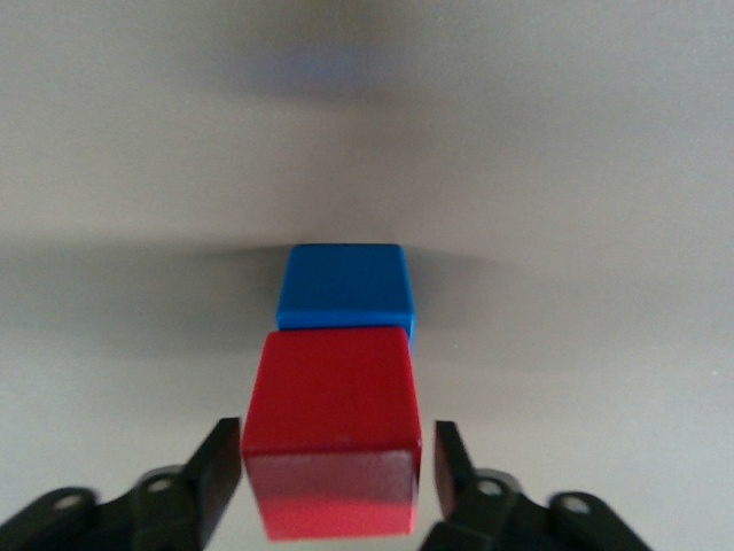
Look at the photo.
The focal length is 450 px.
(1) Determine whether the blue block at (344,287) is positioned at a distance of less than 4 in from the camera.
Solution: Nope
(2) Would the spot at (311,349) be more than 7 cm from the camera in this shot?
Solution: Yep
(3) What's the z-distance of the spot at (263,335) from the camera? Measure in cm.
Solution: 22.2 cm
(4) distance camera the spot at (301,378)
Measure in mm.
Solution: 139 mm
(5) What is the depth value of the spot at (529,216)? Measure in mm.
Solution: 190 mm
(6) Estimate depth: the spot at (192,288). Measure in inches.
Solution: 8.1 in
